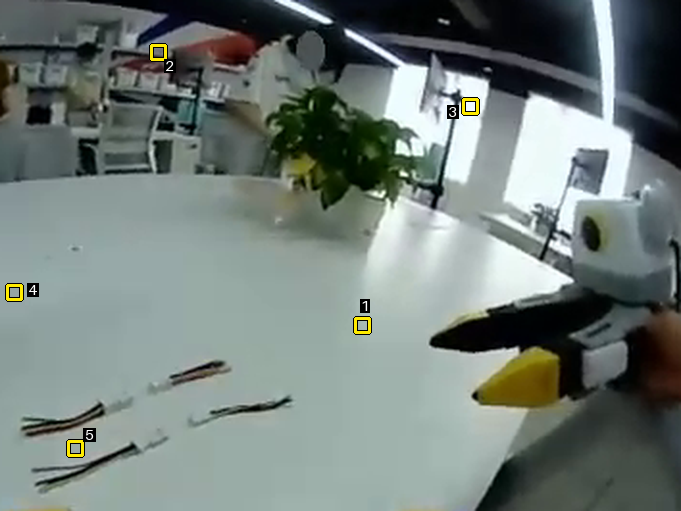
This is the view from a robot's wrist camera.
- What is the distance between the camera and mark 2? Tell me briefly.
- Measured from the camera, mark 2 is 515.9 centimeters away.
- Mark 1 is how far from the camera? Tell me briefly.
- From the viewpoint of this photo, mark 1 is 53.5 centimeters away.
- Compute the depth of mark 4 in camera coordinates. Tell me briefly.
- Mark 4 sits 36.0 centimeters from the camera.
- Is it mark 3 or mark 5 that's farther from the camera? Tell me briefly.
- Depth comparison of mark 3 and mark 5: the farther is mark 3.
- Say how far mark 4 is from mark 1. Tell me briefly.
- A string stretched from mark 4 to mark 1 would measure 44.6 centimeters.
